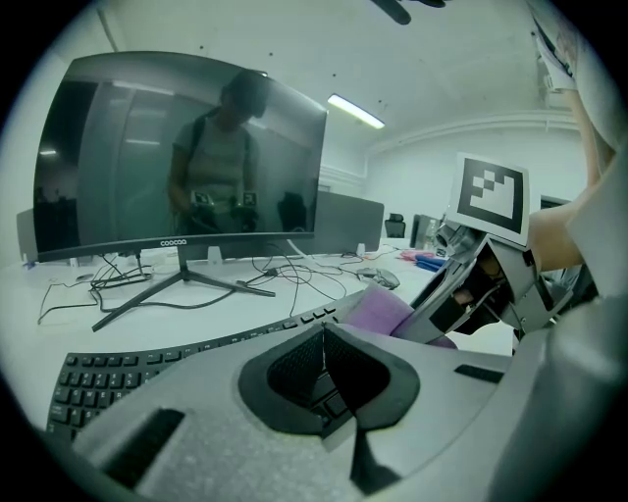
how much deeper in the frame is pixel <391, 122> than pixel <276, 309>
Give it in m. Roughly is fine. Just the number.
2.13
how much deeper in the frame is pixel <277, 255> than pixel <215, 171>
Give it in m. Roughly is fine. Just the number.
0.30
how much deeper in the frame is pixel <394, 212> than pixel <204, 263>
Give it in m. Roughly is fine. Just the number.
2.63
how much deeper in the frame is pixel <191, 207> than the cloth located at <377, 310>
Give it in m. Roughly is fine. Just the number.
0.06
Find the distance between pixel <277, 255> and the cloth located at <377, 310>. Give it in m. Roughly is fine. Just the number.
0.42
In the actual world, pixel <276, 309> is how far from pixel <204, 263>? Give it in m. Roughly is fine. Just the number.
0.33
